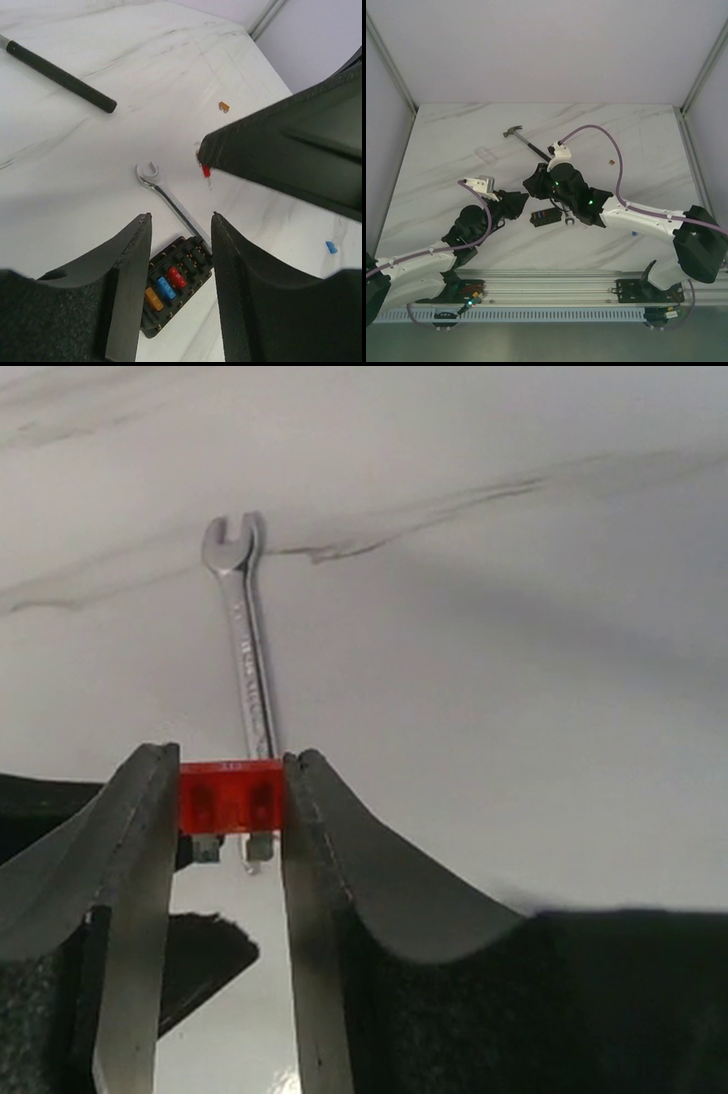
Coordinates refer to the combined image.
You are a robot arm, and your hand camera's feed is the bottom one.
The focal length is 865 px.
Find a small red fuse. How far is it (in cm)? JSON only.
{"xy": [231, 796], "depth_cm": 14.0}
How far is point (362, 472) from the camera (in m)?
0.35
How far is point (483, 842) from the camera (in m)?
0.29
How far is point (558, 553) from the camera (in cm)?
30.3
